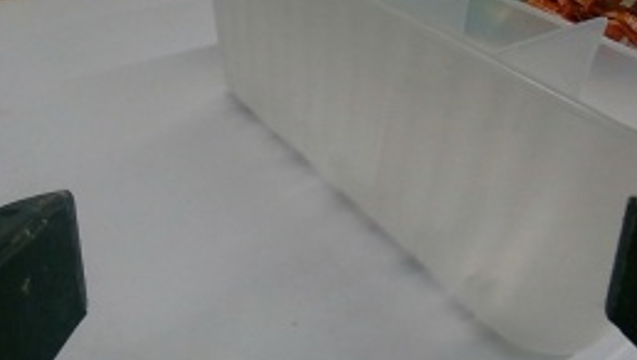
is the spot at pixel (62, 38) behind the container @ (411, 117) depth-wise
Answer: yes
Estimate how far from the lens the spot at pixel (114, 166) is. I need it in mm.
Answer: Roughly 244 mm from the viewpoint.
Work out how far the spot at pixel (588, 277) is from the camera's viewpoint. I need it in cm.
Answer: Maybe 14.8 cm.
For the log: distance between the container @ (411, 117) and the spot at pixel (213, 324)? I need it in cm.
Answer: Close to 9.7 cm.
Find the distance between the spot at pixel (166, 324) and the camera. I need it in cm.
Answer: 18.2 cm.
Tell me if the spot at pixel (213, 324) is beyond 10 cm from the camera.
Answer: yes
